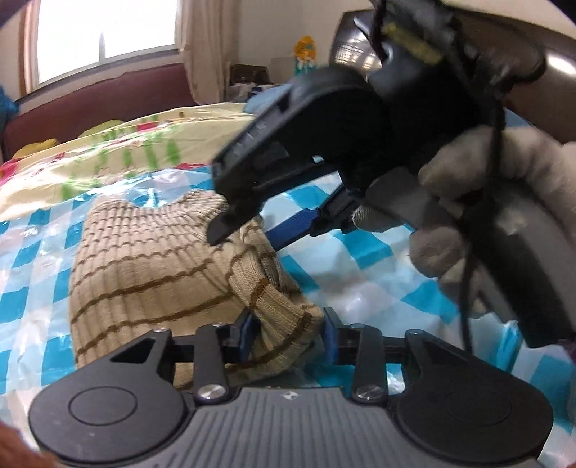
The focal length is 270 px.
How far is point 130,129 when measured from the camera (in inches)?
30.60

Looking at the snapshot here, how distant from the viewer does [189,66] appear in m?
1.555

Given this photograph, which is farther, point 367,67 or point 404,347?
point 367,67

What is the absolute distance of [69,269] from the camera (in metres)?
0.253

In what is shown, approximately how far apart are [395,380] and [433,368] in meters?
0.107

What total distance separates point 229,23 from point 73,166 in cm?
188.4

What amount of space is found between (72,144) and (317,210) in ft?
3.563

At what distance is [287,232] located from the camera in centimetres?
21.1

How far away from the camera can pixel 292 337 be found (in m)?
0.144

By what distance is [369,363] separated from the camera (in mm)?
74

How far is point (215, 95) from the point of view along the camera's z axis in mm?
1701

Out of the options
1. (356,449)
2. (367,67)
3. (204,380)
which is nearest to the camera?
(356,449)

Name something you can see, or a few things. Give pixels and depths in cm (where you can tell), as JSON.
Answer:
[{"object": "blue-and-white checked plastic sheet", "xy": [25, 252]}, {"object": "dark red headboard", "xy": [101, 97], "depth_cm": 136.5}]

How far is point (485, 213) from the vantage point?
83mm

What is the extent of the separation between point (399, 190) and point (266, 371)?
127 millimetres

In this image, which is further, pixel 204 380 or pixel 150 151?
pixel 150 151

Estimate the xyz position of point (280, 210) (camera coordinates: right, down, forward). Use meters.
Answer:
(-0.013, -0.051, 0.352)

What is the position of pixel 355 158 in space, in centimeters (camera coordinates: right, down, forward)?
(3.1, -4.2, 11.8)
